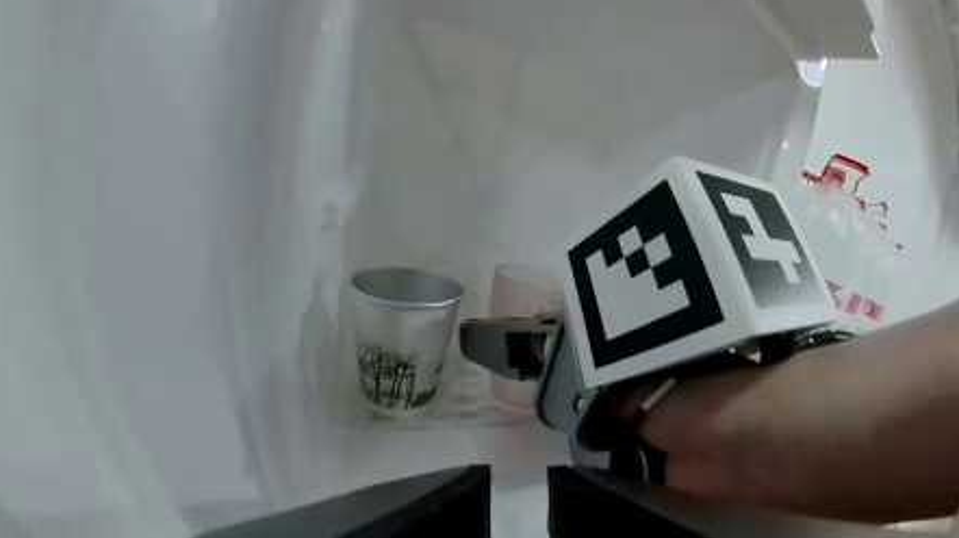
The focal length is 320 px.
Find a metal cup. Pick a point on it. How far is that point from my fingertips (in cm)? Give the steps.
Where the fingertips would meet: pixel (538, 458), depth: about 11.0 cm
Metal cup: pixel (404, 311), depth: about 17.6 cm
Forward = object depth - fingertip depth = 17.6 - 11.0 = 6.6 cm
Right of the fingertips: about -7.0 cm
Down from the fingertips: about -5.2 cm
Distance = sqrt(forward^2 + right^2 + down^2) = sqrt(6.6^2 + (-7.0)^2 + (-5.2)^2) = 10.9 cm
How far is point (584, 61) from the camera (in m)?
0.245
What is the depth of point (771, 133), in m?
0.607
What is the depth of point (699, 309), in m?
0.093
